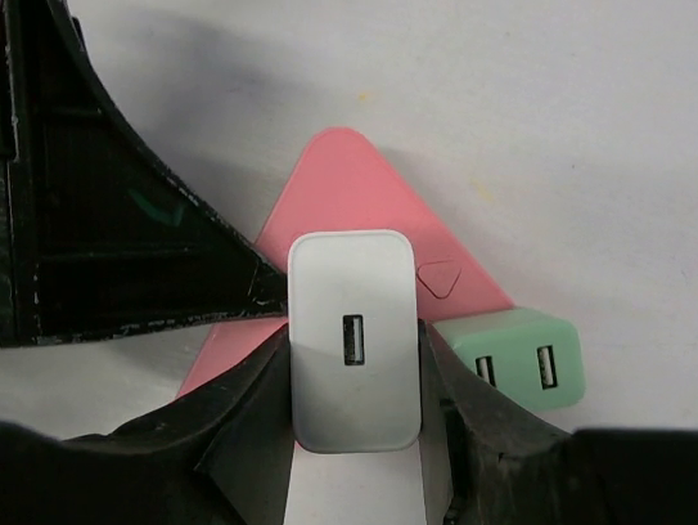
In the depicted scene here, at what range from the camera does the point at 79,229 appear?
0.445 feet

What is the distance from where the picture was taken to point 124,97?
225 mm

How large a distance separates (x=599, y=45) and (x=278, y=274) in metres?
0.182

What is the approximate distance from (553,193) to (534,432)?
6.51 inches

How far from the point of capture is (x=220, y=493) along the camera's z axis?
0.242ft

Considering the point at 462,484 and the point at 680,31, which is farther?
the point at 680,31

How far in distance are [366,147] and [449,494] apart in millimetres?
149

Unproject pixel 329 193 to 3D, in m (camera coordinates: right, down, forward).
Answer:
(-0.007, -0.026, 0.195)

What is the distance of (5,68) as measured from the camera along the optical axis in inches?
4.77

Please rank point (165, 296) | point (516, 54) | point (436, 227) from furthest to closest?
point (516, 54) > point (436, 227) > point (165, 296)

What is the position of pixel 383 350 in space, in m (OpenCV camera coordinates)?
(0.009, 0.022, 0.125)

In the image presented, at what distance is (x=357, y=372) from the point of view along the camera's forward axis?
0.126 m

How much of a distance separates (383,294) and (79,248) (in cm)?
8.1

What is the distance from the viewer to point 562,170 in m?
0.217

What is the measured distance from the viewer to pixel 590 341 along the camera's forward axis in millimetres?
205

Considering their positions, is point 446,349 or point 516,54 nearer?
point 446,349

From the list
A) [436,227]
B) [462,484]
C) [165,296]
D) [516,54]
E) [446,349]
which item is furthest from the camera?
[516,54]

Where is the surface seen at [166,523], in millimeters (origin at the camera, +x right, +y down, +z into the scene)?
(-21, 30, 59)

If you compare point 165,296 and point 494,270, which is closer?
point 165,296

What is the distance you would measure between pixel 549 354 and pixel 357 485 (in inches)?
3.66

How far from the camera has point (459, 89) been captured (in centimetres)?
22.3

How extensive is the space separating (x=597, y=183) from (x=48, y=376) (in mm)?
243

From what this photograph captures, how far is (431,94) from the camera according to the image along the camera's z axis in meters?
0.223
